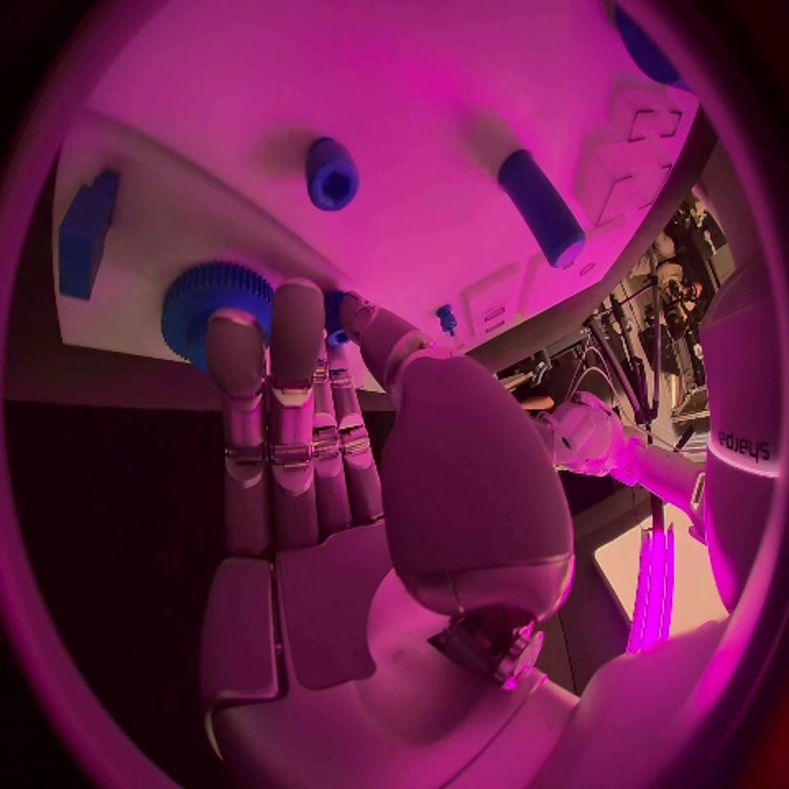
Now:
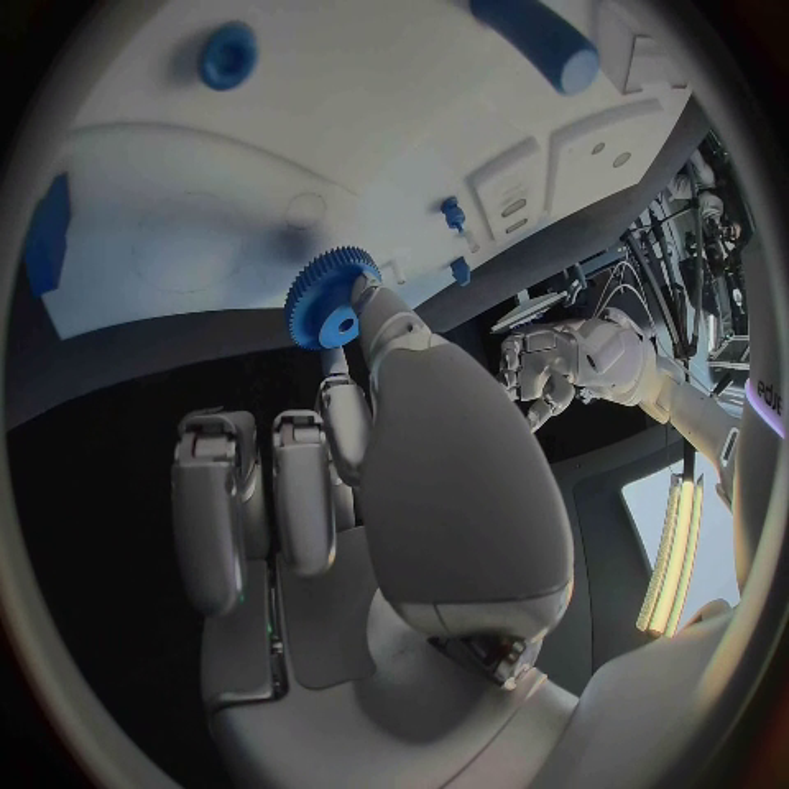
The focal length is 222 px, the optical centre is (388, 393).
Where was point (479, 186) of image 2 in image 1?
[470, 299]
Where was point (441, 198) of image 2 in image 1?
[439, 305]
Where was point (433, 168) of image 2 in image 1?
[438, 284]
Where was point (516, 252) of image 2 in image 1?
[491, 345]
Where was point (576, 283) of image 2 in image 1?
[541, 365]
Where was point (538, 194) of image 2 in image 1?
[515, 302]
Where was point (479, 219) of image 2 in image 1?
[466, 323]
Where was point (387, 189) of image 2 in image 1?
[399, 297]
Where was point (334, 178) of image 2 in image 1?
[364, 284]
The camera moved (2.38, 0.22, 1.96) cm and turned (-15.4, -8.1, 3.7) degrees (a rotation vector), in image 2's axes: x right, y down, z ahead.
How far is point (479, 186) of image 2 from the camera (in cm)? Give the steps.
Same point in image 1: (470, 299)
Lens distortion: too large to triangulate
Depth ≈ 11.7 cm
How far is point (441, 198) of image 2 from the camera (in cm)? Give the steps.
Same point in image 1: (439, 305)
Lens distortion: too large to triangulate
Depth ≈ 12.9 cm
